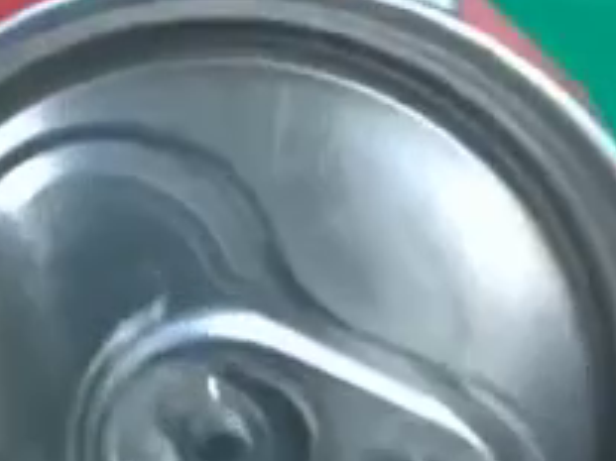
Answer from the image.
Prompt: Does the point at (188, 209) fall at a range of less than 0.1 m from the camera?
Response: Yep

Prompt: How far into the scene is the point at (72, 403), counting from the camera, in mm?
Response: Approximately 66 mm.

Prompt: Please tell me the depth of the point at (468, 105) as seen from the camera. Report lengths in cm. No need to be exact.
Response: Looks like 7 cm.

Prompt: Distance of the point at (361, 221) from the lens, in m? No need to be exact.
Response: It's roughly 0.07 m from the lens.

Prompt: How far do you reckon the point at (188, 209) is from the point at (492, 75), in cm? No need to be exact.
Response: About 2 cm.

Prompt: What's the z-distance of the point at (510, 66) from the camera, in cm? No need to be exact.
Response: Close to 7 cm.

